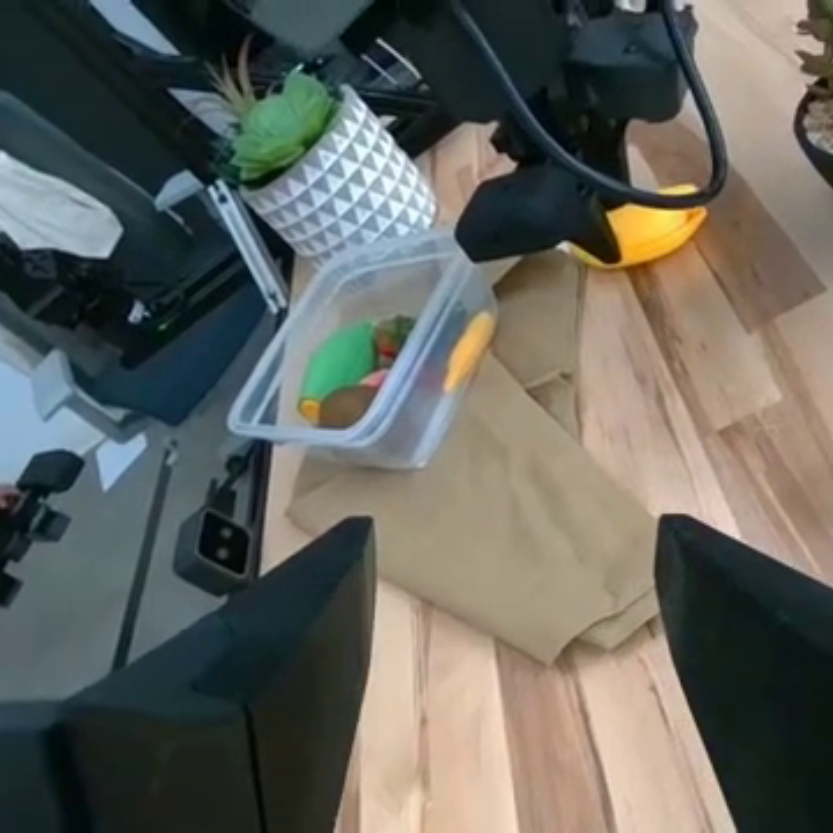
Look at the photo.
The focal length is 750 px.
Question: What side-to-side motion aligns the claw with the banana seen at (639,232)?
Answer: That's 10.2 cm to the right.

Question: How far does the arm still need to advance before the fingertips are even with the banana seen at (639,232)?
Answer: 37.5 cm more.

